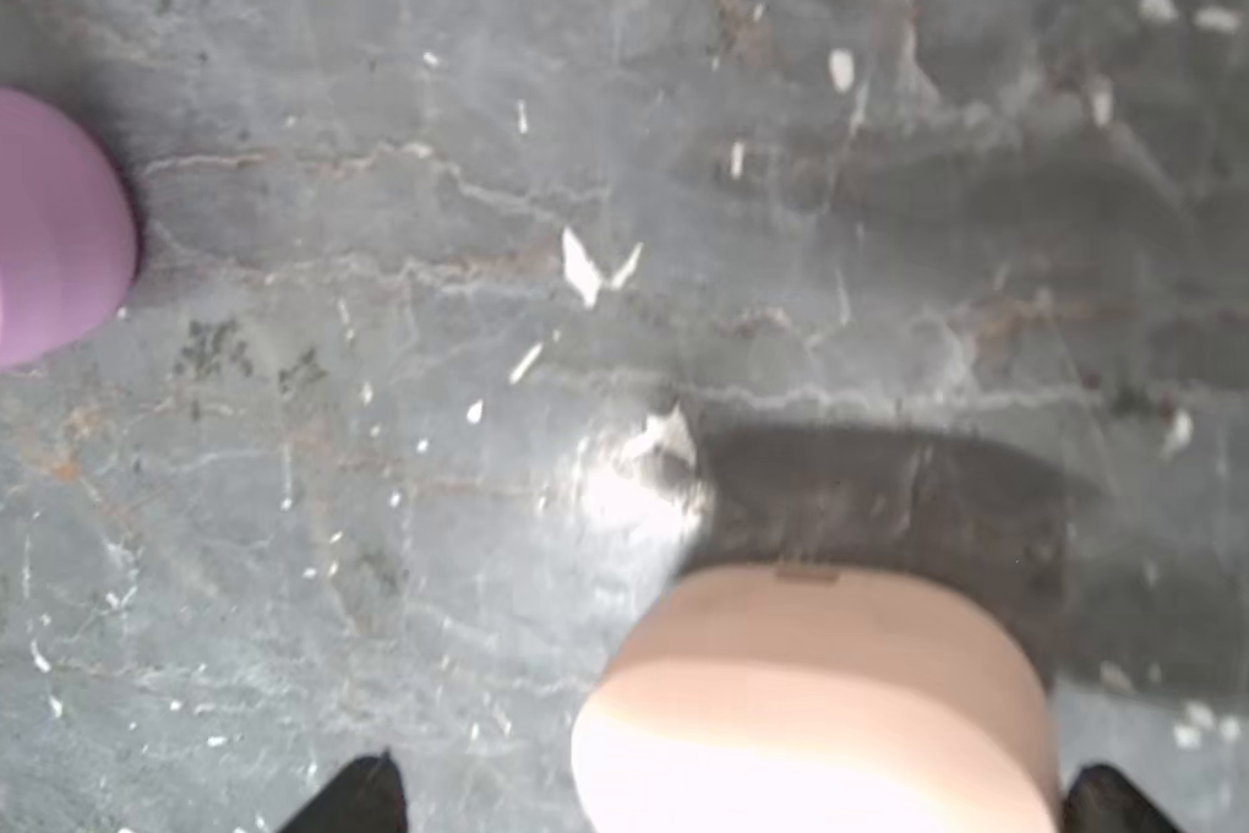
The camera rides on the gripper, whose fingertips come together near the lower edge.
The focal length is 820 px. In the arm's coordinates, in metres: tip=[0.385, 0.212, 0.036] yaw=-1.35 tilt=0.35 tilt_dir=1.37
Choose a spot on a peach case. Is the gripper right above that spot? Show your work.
Peach case: at (821, 766)
Going straight down, the gripper lands at: (749, 801)
Error right in the image ≈ 0.008 m
Error up in the image ≈ 0.010 m
Image right, in the arm's axes = (cos(yaw), sin(yaw)) = (cos(-1.35), sin(-1.35)) = (0.219, -0.976)
Image up, in the arm's axes = (-sin(yaw), cos(yaw)) = (0.976, 0.219)
Move = error right · image right + error up · image up = 0.008 · (0.219, -0.976) + 0.010 · (0.976, 0.219) = (0.012, -0.006) m
Goal = tip + move = (0.385, 0.212) + (0.012, -0.006) = (0.397, 0.206) m
Distance to move = √(0.012² + (-0.006)²) = 0.013 m
Lined up (within 0.02 m)? 0.013 < 0.02, so yes
